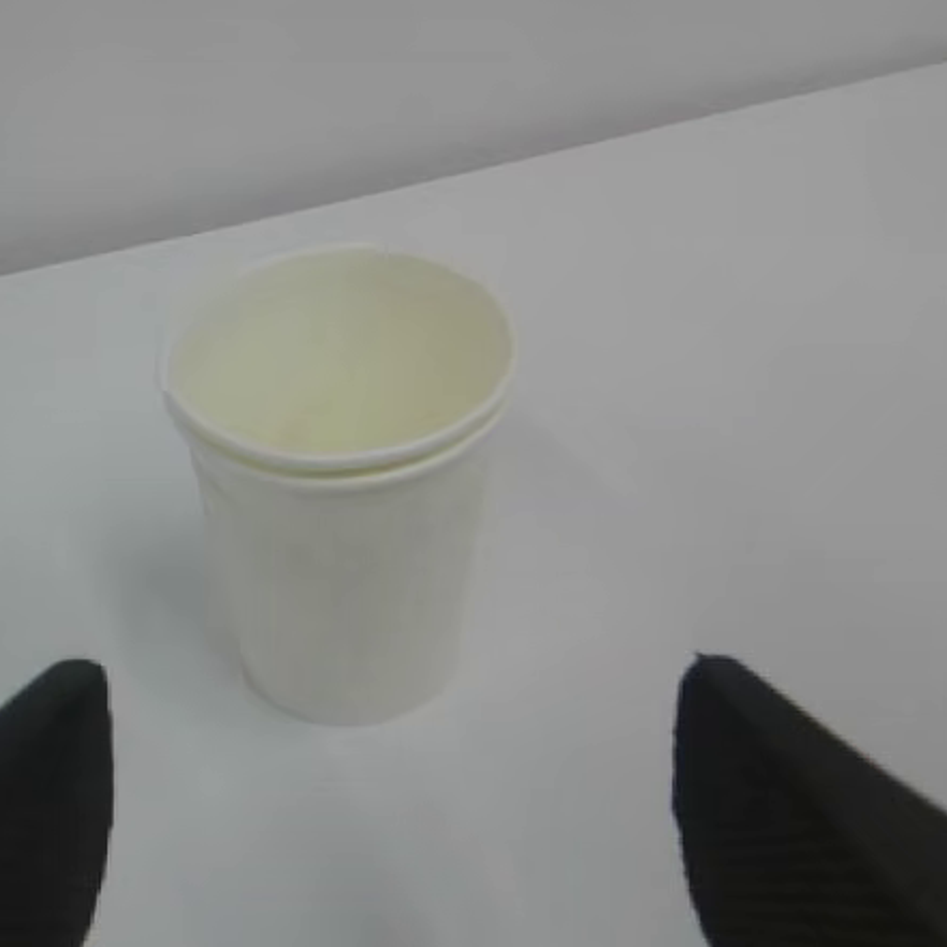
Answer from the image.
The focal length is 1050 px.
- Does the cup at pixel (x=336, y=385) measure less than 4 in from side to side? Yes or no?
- yes
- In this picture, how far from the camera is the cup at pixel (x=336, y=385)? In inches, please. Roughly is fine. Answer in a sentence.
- Measured from the camera, the cup at pixel (x=336, y=385) is 9 in away.
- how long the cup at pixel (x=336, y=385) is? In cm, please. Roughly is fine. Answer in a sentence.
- The estimated length of the cup at pixel (x=336, y=385) is 10 cm.
